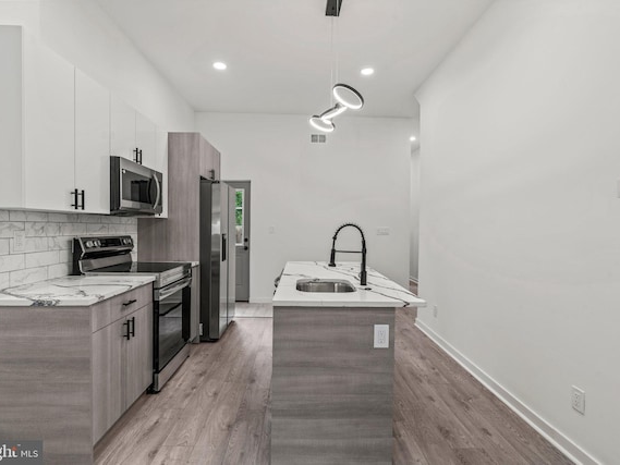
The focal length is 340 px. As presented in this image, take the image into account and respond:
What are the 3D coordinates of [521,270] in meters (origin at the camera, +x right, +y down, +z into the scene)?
(1.50, 0.27, 2.40)

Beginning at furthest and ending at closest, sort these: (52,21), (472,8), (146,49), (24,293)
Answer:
(146,49), (472,8), (52,21), (24,293)

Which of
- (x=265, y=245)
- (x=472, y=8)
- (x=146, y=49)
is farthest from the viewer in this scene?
(x=265, y=245)

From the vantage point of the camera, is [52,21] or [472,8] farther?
[472,8]

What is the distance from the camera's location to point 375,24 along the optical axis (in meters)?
3.08

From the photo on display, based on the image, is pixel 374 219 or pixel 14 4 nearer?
pixel 14 4

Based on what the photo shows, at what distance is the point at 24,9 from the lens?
2108 mm

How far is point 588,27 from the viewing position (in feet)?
6.12

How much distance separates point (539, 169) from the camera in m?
2.23

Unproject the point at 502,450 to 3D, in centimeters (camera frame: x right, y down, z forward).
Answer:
(113, 128, 199)

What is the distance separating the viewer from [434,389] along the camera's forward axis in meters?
2.75

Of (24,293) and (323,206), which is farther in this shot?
(323,206)

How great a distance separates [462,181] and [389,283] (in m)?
1.58

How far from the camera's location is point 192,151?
372cm

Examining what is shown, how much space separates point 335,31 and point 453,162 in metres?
1.73

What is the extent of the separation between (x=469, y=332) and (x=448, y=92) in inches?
97.8

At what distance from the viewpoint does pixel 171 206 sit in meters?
3.66

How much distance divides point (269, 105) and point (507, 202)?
3779 mm

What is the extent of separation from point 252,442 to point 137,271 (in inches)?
61.6

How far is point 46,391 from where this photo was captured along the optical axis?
1.77 meters

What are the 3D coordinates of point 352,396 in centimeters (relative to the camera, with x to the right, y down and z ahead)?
(23, 87, 181)

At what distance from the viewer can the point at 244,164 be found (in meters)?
5.61

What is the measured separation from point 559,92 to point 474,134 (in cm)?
101
